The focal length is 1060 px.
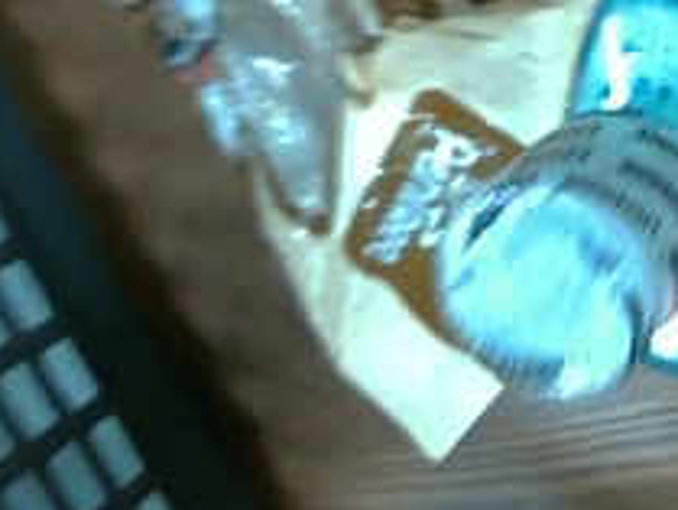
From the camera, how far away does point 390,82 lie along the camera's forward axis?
0.927 ft

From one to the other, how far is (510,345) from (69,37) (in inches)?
13.40

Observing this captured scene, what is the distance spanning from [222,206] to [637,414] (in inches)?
7.06

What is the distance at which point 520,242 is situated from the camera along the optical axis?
0.136m

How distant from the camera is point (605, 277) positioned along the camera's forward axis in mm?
131

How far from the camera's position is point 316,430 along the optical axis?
44.1 cm

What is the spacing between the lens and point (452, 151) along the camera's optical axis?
0.916 feet

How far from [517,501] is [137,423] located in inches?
6.29

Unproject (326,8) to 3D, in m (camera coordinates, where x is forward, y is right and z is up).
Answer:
(0.311, -0.003, 0.073)

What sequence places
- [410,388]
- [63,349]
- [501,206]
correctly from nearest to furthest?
[501,206], [410,388], [63,349]

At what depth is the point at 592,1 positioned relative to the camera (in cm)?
25.7

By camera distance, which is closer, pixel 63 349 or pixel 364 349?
pixel 364 349

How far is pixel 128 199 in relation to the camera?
455mm

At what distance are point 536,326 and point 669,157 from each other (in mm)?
32

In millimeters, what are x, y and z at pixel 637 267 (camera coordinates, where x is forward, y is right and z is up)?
(132, 38, -2)

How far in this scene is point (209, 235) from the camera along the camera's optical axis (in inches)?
17.05

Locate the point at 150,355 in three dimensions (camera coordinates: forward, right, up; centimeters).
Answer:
(46.6, -7.9, -4.3)

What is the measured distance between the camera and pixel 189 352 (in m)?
0.470

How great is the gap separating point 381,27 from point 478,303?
184mm

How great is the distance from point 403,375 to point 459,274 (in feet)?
0.609

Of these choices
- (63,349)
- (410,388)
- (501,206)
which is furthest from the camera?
(63,349)
